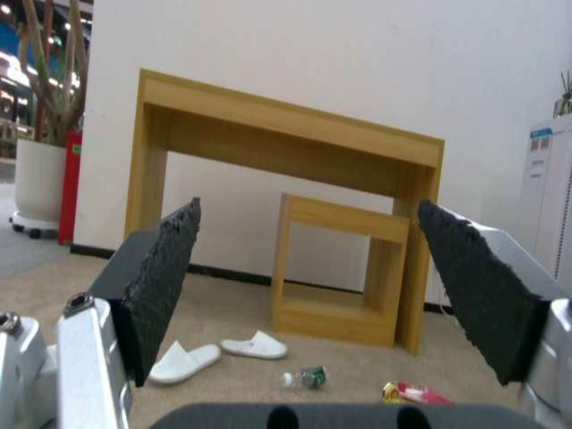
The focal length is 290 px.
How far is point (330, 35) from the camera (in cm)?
185.6
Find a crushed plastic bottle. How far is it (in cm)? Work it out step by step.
Location: (310, 377)
Endpoints: (282, 383), (326, 376)
Span in pixels = √((326 − 282)² + (383 − 376)²) = 45 px
Real span ≈ 15.1 cm
Distance = focal length × real span ÷ span in pixels = 290 × 15.1 ÷ 45 = 97.3 cm
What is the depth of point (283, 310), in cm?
128.4
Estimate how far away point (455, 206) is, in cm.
198.9
